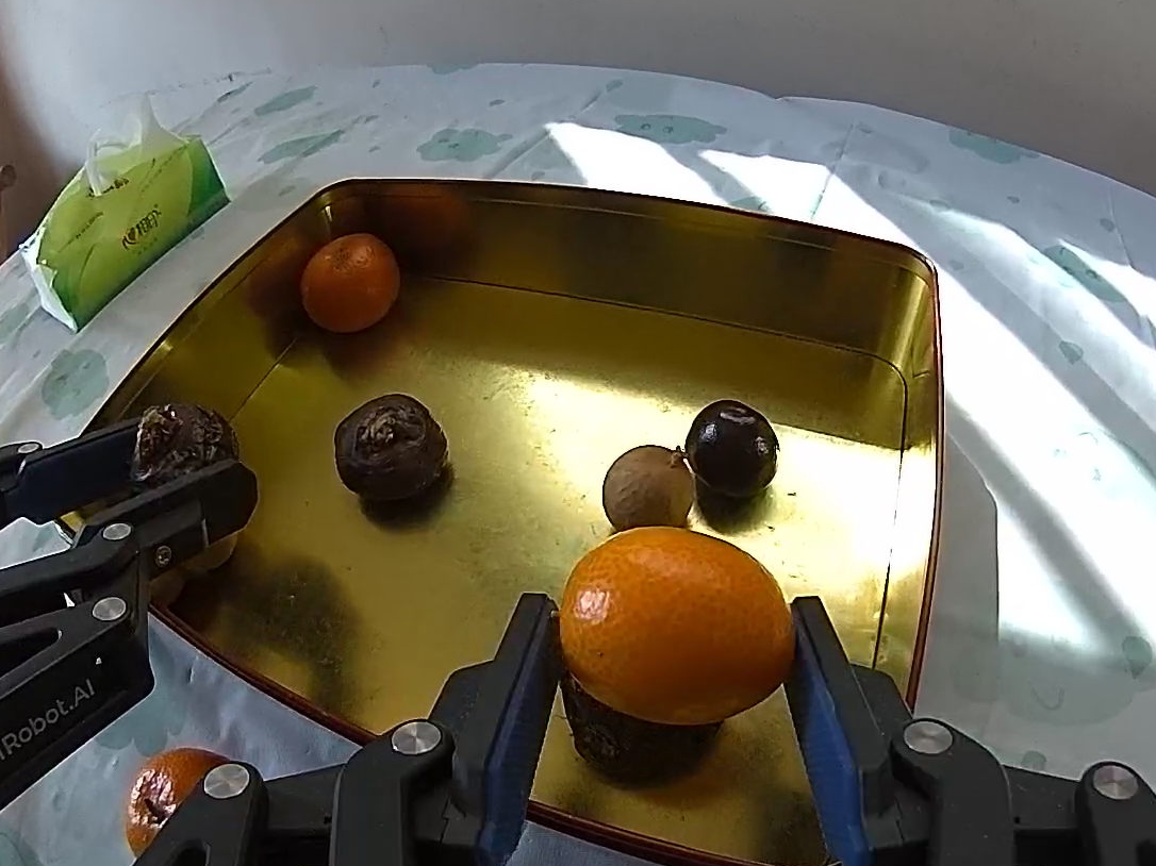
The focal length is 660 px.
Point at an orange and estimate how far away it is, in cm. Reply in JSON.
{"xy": [675, 628], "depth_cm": 9.8}
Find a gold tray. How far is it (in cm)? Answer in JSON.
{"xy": [563, 331], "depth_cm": 23.7}
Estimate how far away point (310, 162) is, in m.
0.365
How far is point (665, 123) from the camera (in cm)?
36.4
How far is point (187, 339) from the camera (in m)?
0.183
